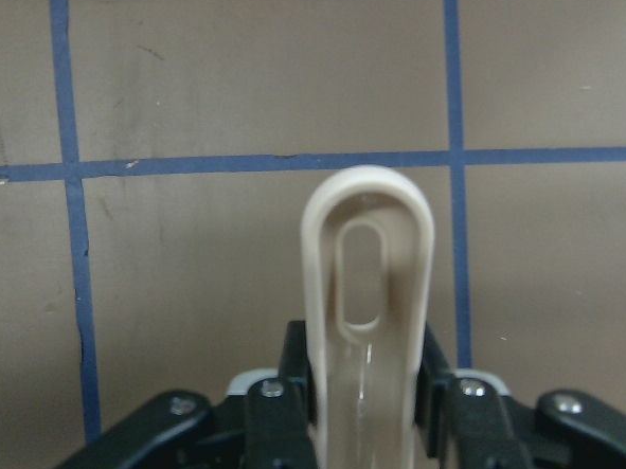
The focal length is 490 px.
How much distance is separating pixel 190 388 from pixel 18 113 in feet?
0.62

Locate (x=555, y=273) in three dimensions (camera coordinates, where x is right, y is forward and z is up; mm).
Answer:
(154, 308, -25)

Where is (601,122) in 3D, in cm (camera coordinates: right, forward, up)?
(18.5, 31.1, 7.2)

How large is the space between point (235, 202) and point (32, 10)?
162 mm

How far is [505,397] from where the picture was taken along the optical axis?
109 mm

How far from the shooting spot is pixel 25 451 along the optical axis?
0.29 meters

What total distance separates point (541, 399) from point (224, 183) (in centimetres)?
22.5

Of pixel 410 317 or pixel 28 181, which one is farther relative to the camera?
pixel 28 181

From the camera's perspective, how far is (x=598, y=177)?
1.020 feet

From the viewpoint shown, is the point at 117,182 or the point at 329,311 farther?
the point at 117,182

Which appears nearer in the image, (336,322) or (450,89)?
(336,322)

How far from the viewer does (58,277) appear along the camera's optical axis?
28.8cm

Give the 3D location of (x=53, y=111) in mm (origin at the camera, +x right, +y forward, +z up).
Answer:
(-151, 287, 72)

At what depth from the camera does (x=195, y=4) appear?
0.29 m

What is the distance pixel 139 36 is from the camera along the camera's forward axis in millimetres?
291

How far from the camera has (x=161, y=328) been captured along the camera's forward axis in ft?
0.96

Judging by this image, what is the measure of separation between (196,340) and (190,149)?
113mm

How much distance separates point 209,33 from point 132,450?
26.1 cm

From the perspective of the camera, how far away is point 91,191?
0.947 ft

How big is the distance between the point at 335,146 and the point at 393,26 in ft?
0.27

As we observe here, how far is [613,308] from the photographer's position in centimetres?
31.1
